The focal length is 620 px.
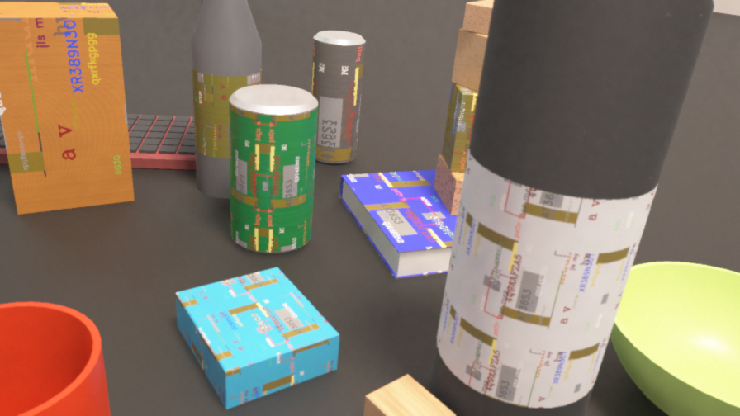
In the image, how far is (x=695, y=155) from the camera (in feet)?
2.653

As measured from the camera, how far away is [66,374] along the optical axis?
0.302 meters

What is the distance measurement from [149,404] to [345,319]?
0.138 meters

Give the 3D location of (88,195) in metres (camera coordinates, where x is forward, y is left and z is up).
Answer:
(0.535, 0.242, 0.011)

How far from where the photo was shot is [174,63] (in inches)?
39.24

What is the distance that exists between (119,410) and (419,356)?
0.179 m

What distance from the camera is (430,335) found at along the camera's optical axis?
41.9 centimetres

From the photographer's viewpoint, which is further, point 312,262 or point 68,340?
point 312,262

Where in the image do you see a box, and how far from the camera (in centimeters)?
[255,335], 36.0 centimeters

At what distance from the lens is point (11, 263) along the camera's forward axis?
45.2 cm

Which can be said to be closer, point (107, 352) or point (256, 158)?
point (107, 352)

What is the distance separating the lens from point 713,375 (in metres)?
0.401

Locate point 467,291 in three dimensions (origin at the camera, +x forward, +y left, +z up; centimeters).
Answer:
(30.6, -4.8, -4.1)

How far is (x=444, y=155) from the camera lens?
0.553 meters

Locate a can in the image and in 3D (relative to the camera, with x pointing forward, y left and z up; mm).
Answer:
[337,94], at (633, 33, 115)

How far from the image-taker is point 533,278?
27.9 cm

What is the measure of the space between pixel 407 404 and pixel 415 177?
308mm

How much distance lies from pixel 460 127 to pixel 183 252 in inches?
9.58

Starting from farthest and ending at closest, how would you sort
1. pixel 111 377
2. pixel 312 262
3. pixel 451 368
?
pixel 312 262, pixel 111 377, pixel 451 368
